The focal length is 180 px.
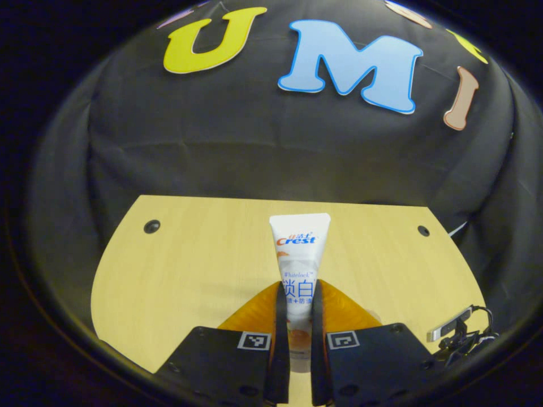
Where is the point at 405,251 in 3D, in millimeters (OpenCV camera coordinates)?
(391, 162, 409)

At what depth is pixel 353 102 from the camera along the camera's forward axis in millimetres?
392

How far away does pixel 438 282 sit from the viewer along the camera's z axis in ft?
0.973

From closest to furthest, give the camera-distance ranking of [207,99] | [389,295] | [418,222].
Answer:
[389,295] → [207,99] → [418,222]

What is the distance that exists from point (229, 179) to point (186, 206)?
7.22 inches

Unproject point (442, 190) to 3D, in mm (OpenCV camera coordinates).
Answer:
(699, -71, 499)

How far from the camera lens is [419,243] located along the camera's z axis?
0.428 meters

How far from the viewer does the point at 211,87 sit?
0.417 m

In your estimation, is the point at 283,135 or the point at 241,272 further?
the point at 283,135

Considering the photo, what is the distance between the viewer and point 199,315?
278mm

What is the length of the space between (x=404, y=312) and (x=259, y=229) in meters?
0.454

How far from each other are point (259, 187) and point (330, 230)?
28.8 cm

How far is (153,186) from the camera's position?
0.636 m

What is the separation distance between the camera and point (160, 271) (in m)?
0.354

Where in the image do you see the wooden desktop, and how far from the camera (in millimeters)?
(192, 266), 379 millimeters

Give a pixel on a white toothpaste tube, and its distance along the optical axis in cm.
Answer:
(300, 254), 11.1 cm

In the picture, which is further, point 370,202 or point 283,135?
point 370,202

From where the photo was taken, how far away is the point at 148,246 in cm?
41.1

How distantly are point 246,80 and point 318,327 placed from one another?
58.4cm
